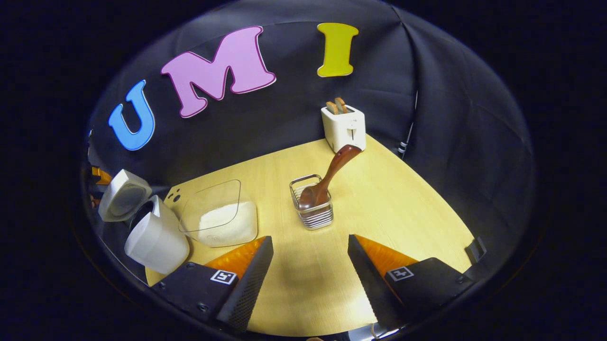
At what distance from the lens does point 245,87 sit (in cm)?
39.1

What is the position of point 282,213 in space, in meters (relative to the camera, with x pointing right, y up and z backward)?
(-0.058, -0.118, -0.396)

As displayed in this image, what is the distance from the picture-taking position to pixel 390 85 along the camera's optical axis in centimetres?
47.9

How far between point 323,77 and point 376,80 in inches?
9.47

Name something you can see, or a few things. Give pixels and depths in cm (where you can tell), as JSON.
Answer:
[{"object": "wooden spoon", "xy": [327, 180], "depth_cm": 28.7}, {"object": "wire chopstick holder", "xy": [313, 209]}]

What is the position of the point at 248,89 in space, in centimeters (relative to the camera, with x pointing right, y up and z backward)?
(-18.2, 31.8, -40.0)

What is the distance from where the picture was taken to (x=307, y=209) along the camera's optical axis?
0.965 ft

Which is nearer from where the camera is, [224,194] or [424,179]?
[224,194]

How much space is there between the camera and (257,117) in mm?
510

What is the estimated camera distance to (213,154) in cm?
57.5

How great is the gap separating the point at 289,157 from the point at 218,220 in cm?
38.3

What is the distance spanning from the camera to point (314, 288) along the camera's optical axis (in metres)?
0.221

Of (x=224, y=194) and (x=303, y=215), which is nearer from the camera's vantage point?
(x=303, y=215)

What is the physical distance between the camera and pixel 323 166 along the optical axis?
527 millimetres

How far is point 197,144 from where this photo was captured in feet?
1.638

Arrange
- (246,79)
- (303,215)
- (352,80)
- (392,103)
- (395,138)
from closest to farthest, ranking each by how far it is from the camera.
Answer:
(303,215)
(246,79)
(352,80)
(392,103)
(395,138)

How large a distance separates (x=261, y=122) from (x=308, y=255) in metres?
0.520

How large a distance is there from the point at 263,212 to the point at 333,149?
360 mm
